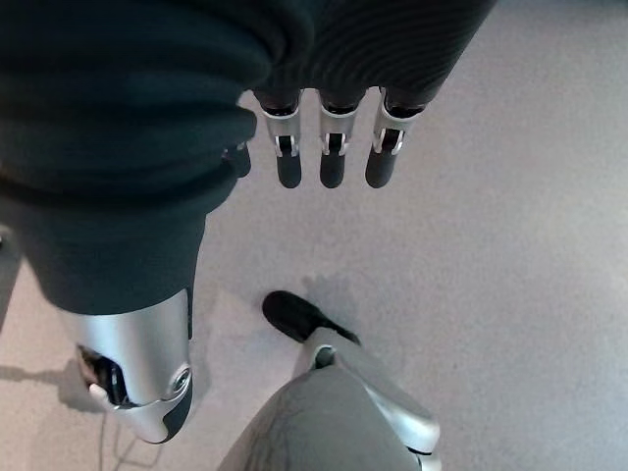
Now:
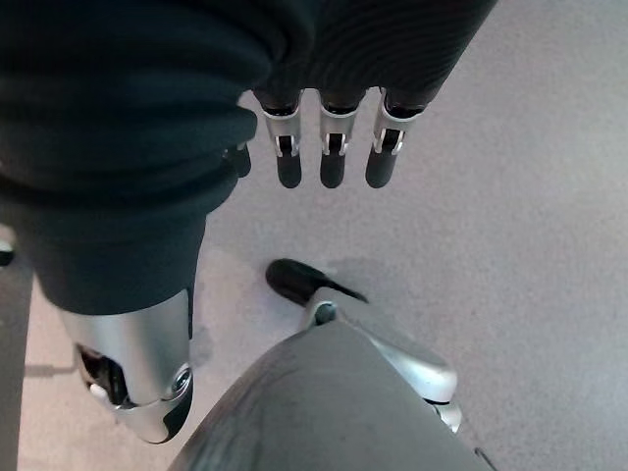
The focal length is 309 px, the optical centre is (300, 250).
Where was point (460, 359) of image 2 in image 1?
[438, 410]
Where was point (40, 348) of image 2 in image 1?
[12, 349]
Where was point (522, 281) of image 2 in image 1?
[501, 341]
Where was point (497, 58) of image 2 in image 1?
[499, 135]
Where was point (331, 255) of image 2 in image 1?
[328, 292]
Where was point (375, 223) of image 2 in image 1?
[374, 267]
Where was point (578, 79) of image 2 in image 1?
[567, 166]
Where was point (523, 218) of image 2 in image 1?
[507, 283]
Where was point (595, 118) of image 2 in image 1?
[578, 202]
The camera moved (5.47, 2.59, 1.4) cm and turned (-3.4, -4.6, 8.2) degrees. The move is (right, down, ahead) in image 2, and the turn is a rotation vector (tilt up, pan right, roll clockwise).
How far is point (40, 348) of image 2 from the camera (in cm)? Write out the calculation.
Same point in image 1: (12, 349)
Lens distortion: small
With the camera's turn undone = (12, 349) rotated by (3.4, 4.6, -8.2) degrees = (74, 358)
Shift in x = 74 - 40 = 34 px
Pixels from centre = 74 - 300 = -226 px
Depth = (focal length × move right - pixels from centre × move ahead) / shift = (309 × 5.47 - (-226) × 1.4) / 34 = (1690.23 - (-316.4)) / 34 = 2006.63 / 34 = 59.0 cm
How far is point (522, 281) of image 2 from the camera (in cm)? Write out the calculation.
Same point in image 1: (501, 341)
Lens distortion: small
With the camera's turn undone = (501, 341) rotated by (3.4, 4.6, -8.2) degrees = (546, 294)
Shift in x = 546 - 522 = 24 px
Pixels from centre = 546 - 300 = 246 px
Depth = (focal length × move right - pixels from centre × move ahead) / shift = (309 × 5.47 - 246 × 1.4) / 24 = (1690.23 - 344.4) / 24 = 1345.83 / 24 = 56.1 cm
